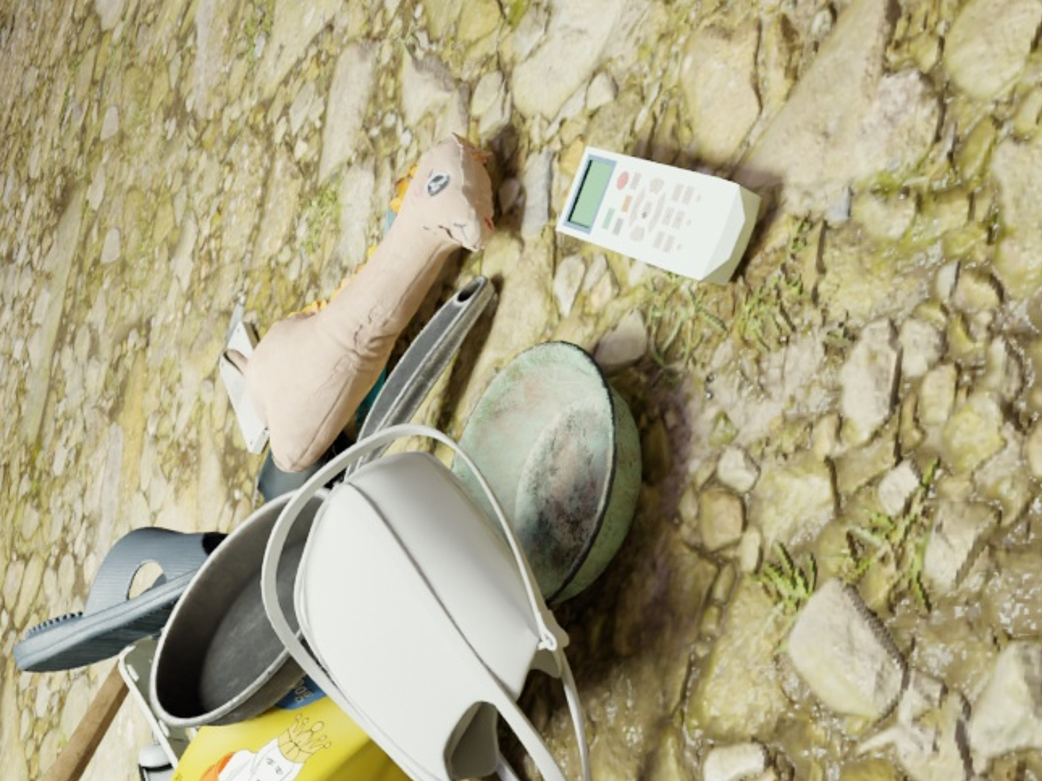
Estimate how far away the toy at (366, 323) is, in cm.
103.3
